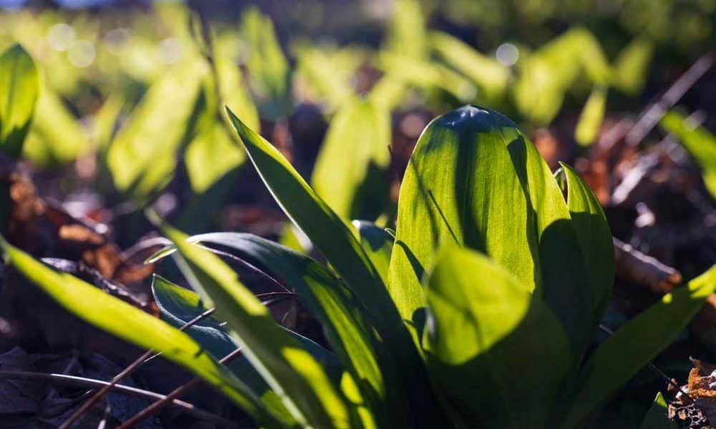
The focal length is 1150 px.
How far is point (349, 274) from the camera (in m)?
0.326
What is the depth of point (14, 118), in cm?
44.8
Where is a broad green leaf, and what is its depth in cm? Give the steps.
Position in the image: (487, 215)
Opposite edges: (417, 144), (593, 324)
Apparent size = √((593 − 417)² + (324 − 144)²) = 252 px
Physical size ≈ 6.9 cm
Distance = focal length × physical size / apparent size = 1150 × 6.9 / 252 = 31.5 cm
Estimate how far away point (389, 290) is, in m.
0.331
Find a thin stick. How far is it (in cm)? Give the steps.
Position in the image: (653, 367)
Opposite edges: (599, 324), (692, 400)
Apparent size = √((692 − 599)² + (400 − 324)²) = 120 px
Physical size ≈ 3.5 cm
Distance = focal length × physical size / apparent size = 1150 × 3.5 / 120 = 33.5 cm
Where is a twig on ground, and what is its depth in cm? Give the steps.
Position in the image: (644, 269)
Opposite edges: (614, 252), (675, 286)
Apparent size = √((675 − 614)² + (286 − 252)²) = 70 px
Physical size ≈ 2.5 cm
Distance = focal length × physical size / apparent size = 1150 × 2.5 / 70 = 41.1 cm
